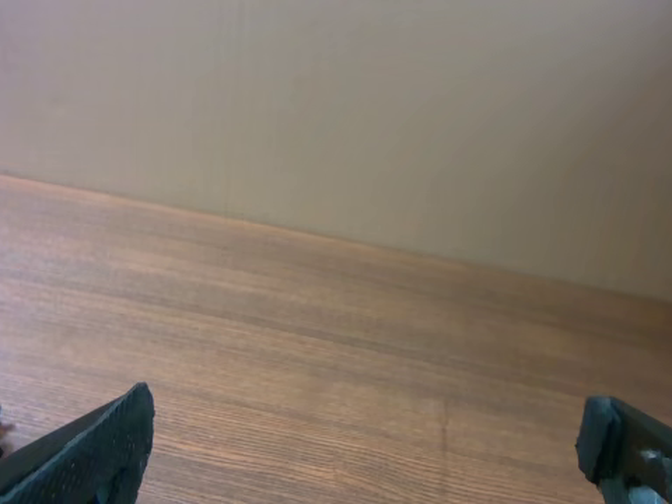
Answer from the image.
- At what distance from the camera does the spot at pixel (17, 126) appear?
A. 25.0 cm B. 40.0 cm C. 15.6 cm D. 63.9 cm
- D.
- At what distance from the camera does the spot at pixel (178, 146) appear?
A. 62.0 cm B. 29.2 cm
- A.
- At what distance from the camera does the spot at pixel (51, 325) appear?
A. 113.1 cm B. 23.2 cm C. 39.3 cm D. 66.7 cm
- C.
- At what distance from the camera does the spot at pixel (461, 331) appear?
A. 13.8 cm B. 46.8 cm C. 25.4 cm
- B.
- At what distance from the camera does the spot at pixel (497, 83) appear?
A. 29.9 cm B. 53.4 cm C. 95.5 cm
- B.
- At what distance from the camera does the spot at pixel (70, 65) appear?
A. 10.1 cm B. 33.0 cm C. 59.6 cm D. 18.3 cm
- C.
